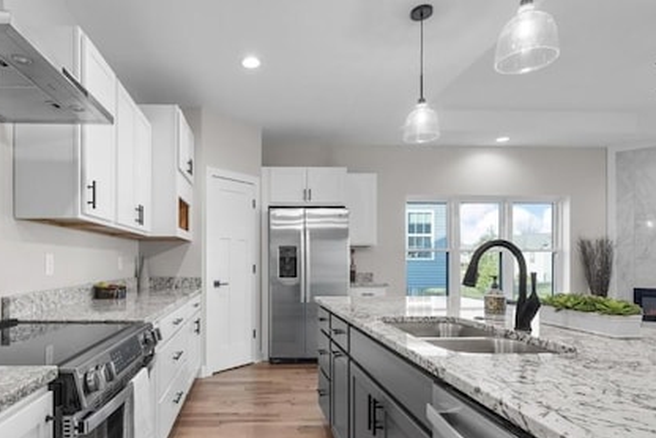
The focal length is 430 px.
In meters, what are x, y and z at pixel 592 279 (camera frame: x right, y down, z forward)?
(3.48, 0.87, 6.45)

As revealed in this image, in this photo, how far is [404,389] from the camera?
1.38 m

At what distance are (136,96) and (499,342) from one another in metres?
3.70

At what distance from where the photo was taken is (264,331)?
4854 millimetres

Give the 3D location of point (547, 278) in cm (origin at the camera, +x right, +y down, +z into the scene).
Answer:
(303, 88, 667)

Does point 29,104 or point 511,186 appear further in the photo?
point 511,186

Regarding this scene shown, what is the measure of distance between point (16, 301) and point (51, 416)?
45.3 inches

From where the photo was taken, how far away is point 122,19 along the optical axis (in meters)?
2.71

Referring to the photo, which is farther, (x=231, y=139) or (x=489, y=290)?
(x=231, y=139)

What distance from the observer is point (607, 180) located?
670 centimetres

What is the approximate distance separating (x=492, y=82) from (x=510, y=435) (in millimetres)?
4375

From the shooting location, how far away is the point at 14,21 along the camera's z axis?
1.05 meters

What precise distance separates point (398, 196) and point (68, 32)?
485cm

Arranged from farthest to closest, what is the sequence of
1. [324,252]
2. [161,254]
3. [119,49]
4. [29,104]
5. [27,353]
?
[324,252]
[161,254]
[119,49]
[29,104]
[27,353]

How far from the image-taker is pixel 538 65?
225 centimetres

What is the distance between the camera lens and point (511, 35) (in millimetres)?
2042

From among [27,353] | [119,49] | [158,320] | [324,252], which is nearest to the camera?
[27,353]

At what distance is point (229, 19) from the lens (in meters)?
2.83

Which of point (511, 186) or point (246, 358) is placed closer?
point (246, 358)

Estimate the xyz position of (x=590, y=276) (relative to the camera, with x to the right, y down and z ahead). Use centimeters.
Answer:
(346, 83, 646)

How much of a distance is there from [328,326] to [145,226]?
152 cm

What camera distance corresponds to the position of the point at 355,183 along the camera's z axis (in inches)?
225

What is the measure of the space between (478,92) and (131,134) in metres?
3.64
